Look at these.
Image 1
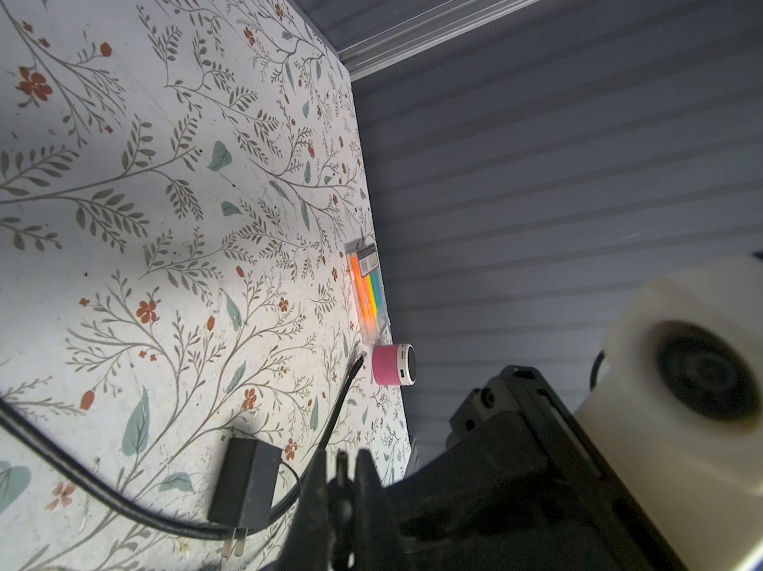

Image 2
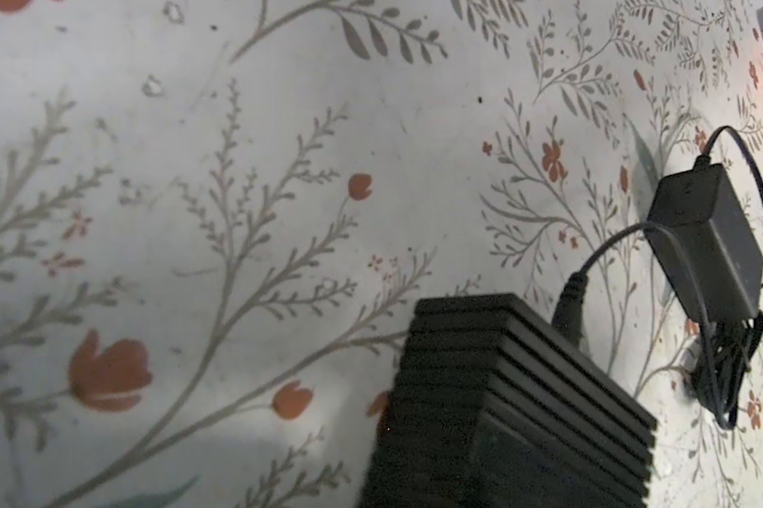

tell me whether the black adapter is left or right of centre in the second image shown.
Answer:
right
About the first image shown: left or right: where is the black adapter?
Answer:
left
